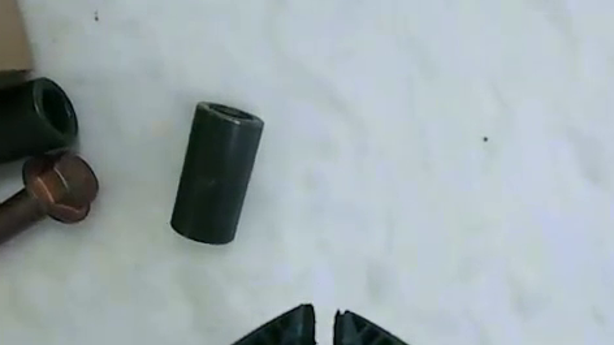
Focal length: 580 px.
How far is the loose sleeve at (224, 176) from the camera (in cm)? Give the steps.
True size ≈ 1.7 cm
Edge pixels: (183, 166), (249, 183)
Apparent size = √((249 − 183)² + (183 − 166)²) = 68 px
Distance = focal length × true size ÷ apparent size = 580 × 1.7 ÷ 68 = 14.5 cm
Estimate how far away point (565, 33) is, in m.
0.148
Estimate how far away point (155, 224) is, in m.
0.170
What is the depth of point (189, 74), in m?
0.155
